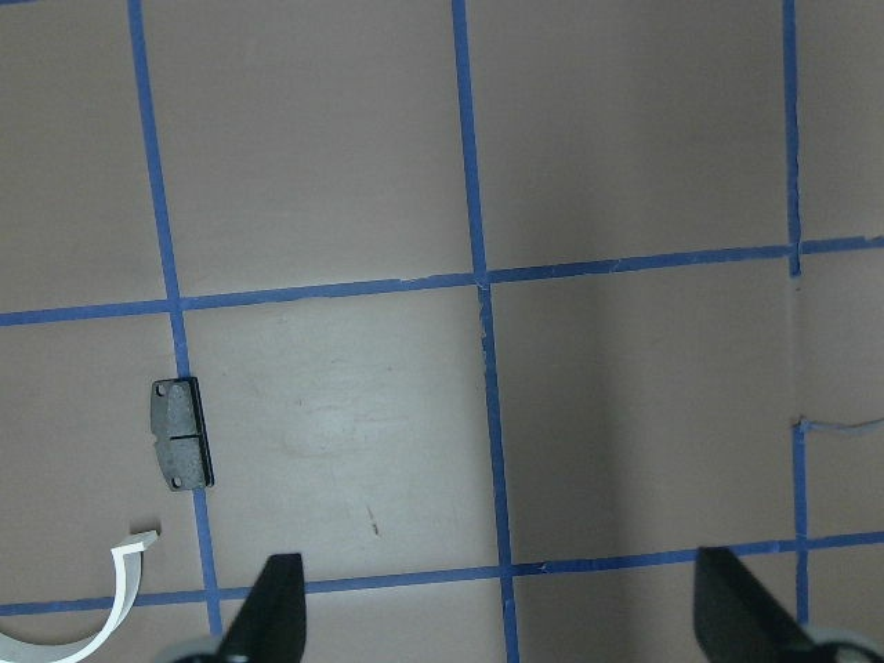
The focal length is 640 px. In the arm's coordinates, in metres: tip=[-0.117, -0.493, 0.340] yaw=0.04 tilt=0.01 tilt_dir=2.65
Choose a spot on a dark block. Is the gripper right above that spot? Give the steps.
Dark block: at (181, 435)
Going straight down, the gripper lands at: (464, 361)
Error right in the image ~ -0.222 m
Error up in the image ~ -0.054 m
Image right, in the arm's axes = (cos(yaw), sin(yaw)) = (cos(0.04), sin(0.04)) = (0.999, 0.040)
Image up, in the arm's axes = (-sin(yaw), cos(yaw)) = (-0.040, 0.999)
Move = error right * image right + error up * image up = -0.222 * (0.999, 0.040) + (-0.054) * (-0.040, 0.999) = (-0.220, -0.063) m
New position = tip + move = (-0.117, -0.493) + (-0.220, -0.063) = (-0.337, -0.556) m
Distance to move = sqrt((-0.220)**2 + (-0.063)**2) = 0.229 m
Lined up (within 0.02 m)? 0.229 >= 0.02, so no
